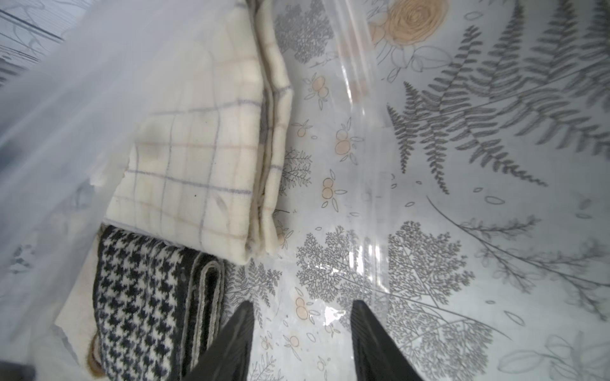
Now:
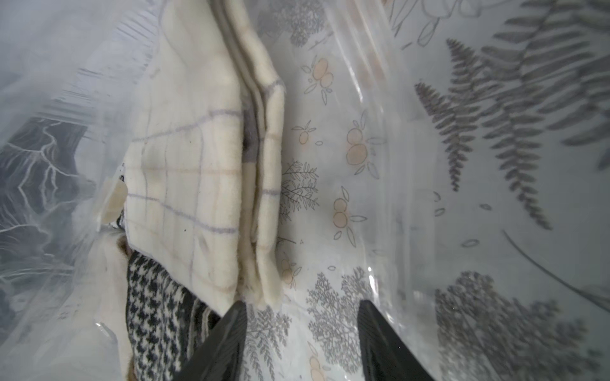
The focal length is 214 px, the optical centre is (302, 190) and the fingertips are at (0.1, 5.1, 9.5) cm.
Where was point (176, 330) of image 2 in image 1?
[171, 288]
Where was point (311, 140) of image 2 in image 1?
[308, 134]
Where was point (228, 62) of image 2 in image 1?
[258, 66]
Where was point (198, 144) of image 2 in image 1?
[214, 125]
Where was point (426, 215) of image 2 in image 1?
[386, 188]
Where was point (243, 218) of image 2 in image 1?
[255, 185]
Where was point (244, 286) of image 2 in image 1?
[250, 239]
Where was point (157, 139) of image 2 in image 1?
[159, 117]
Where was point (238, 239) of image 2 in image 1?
[252, 199]
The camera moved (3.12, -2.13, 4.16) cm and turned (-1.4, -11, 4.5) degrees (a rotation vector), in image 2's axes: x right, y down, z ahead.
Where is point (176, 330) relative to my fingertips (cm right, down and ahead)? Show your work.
In image 1: (171, 288)
Lens distortion: small
Corrected for the turn = (171, 288) rotated by (1.4, 11, -4.5) degrees = (230, 281)
Disparity in x = 230 - 176 = 54 px
Pixels from centre = 230 - 302 = -72 px
Depth = (focal length * move right - pixels from centre * move ahead) / disparity = (214 * 3.12 - (-72) * 4.16) / 54 = (667.68 - (-299.52)) / 54 = 967.2 / 54 = 17.9 cm
Right of the camera: about -10.6 cm
Down from the camera: about 10.9 cm
Offset = (right, down, depth) - fingertips = (-10.6, 10.9, 17.9) - (0.1, 5.1, 9.5) = (-10.7, 5.8, 8.4) cm
Is that point where the fingertips would close? no
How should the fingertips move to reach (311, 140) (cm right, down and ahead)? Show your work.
In image 1: (308, 134)
Lens distortion: small
Corrected for the turn = (308, 134) rotated by (1.4, 11, -4.5) degrees = (345, 125)
Disparity in x = 345 - 311 = 34 px
Pixels from centre = 345 - 302 = 43 px
Depth = (focal length * move right - pixels from centre * move ahead) / disparity = (214 * 3.12 - 43 * 4.16) / 34 = (667.68 - 178.88) / 34 = 488.8 / 34 = 14.4 cm
Right of the camera: about 0.6 cm
Down from the camera: about -3.2 cm
Offset = (right, down, depth) - fingertips = (0.6, -3.2, 14.4) - (0.1, 5.1, 9.5) = (0.5, -8.3, 4.9) cm
Is that point where the fingertips would close? no
